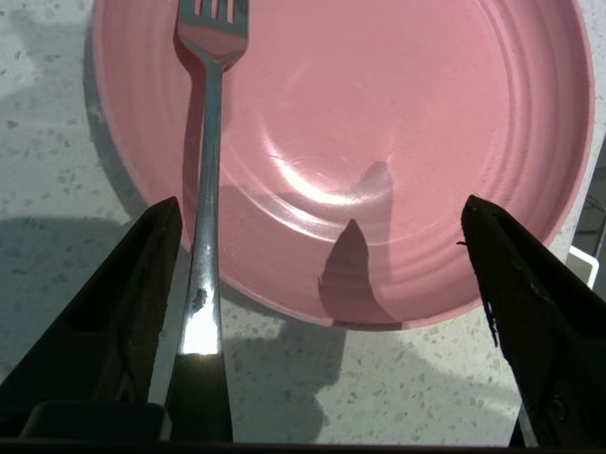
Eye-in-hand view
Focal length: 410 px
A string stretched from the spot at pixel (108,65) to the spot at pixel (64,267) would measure 6.9 centimetres.
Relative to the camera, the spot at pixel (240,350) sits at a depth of 15.4 centimetres.
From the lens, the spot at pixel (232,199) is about 14.8 centimetres away.
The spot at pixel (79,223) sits 14.0 centimetres from the camera.
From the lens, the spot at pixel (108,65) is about 12.2 centimetres away.
